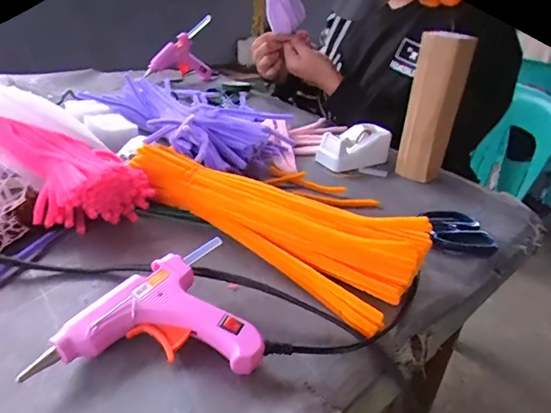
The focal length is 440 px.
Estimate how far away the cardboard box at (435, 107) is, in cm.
55.8
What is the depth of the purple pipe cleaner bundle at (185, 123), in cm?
60.0
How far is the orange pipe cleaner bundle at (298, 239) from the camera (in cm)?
40.8
